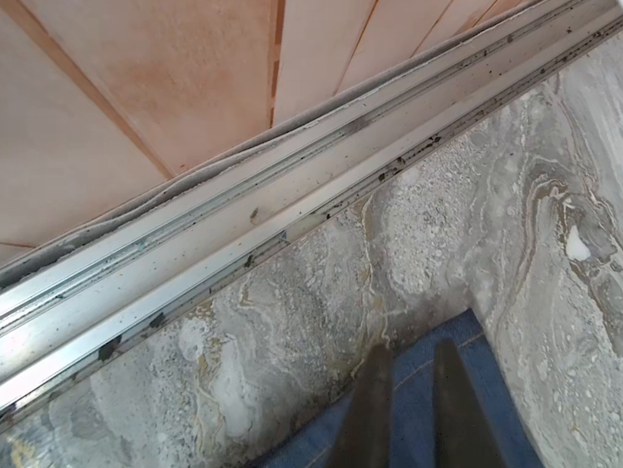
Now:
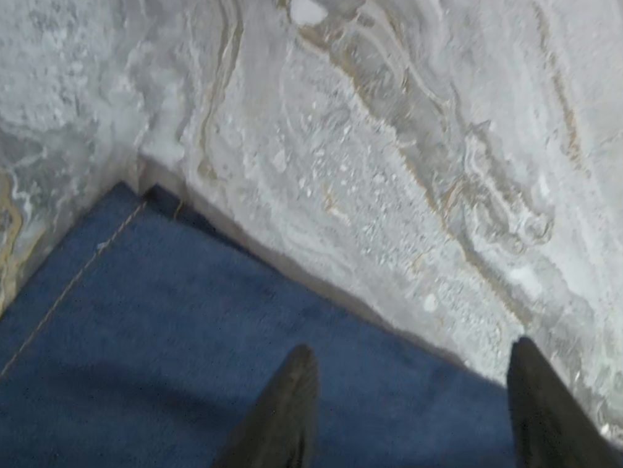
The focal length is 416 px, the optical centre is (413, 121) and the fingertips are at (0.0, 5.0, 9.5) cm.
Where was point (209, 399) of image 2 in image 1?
out of view
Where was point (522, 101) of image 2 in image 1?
out of view
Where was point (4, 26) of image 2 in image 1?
[409, 217]
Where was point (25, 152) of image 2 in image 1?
[396, 305]
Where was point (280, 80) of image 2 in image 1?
[553, 299]
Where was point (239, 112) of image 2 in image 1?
[522, 317]
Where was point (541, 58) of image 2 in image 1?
out of view
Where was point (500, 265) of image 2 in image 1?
out of view
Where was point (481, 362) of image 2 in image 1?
out of view
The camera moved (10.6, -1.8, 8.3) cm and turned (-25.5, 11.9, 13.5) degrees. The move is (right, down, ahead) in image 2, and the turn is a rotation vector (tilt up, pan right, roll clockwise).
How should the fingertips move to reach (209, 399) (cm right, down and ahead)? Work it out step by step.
In image 1: out of view, so can't triangulate
Depth by eye ≈ 19.8 cm
Right of the camera ≈ -9.7 cm
Down from the camera ≈ 12.4 cm
From the fingertips = (right, down, depth) - fingertips = (-9.7, 12.4, 19.8) - (0.0, 5.0, 9.5) = (-9.7, 7.4, 10.3) cm
Between the fingers? no
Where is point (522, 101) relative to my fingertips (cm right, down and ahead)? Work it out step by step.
In image 1: out of view, so can't triangulate
Depth by eye ≈ 29.3 cm
Right of the camera = (x - centre x) · depth / focal length = (522 - 413) · 29.3 / 416 = 7.7 cm
Down from the camera = (y - centre y) · depth / focal length = (101 - 121) · 29.3 / 416 = -1.4 cm
From the fingertips = (right, down, depth) - fingertips = (7.7, -1.4, 29.3) - (0.0, 5.0, 9.5) = (7.7, -6.4, 19.8) cm
Between the fingers? no
